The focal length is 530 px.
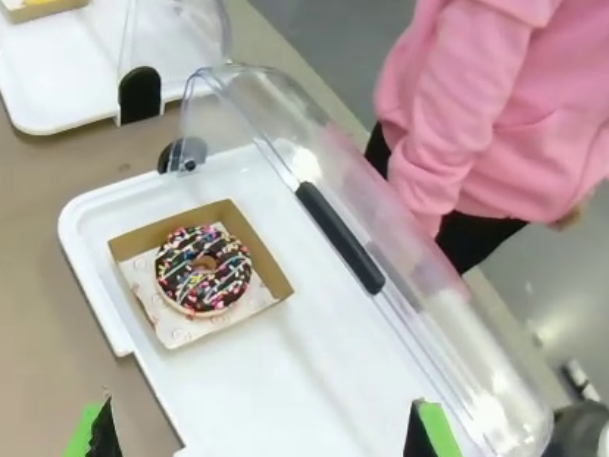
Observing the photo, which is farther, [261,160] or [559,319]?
[559,319]

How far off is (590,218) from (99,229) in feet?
8.226

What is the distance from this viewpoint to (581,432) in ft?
3.821

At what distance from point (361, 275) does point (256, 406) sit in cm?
19.1

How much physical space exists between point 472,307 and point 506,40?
250 mm

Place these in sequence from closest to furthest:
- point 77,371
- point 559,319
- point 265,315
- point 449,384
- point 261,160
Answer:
point 449,384 → point 77,371 → point 265,315 → point 261,160 → point 559,319

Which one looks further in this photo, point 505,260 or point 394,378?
point 505,260

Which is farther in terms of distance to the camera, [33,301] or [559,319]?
[559,319]

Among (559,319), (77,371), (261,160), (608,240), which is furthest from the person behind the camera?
(608,240)

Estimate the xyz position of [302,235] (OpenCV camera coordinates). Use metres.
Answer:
(-0.002, 0.008, 0.596)

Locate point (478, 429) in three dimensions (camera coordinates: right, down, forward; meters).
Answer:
(0.113, 0.125, 0.310)

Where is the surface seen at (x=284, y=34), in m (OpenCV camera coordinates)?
(-0.082, -0.945, 2.478)

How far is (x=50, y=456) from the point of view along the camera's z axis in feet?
1.267

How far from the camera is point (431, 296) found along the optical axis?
36.7 cm

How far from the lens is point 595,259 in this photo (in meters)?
2.237

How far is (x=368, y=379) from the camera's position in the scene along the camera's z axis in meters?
0.515

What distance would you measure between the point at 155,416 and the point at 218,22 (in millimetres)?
469

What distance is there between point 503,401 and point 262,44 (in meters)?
2.234

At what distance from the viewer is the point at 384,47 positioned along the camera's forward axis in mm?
2674

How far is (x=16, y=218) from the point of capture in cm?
50.8

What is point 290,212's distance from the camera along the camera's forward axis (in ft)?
2.002

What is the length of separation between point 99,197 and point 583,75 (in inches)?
20.18

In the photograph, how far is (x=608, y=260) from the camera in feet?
7.427
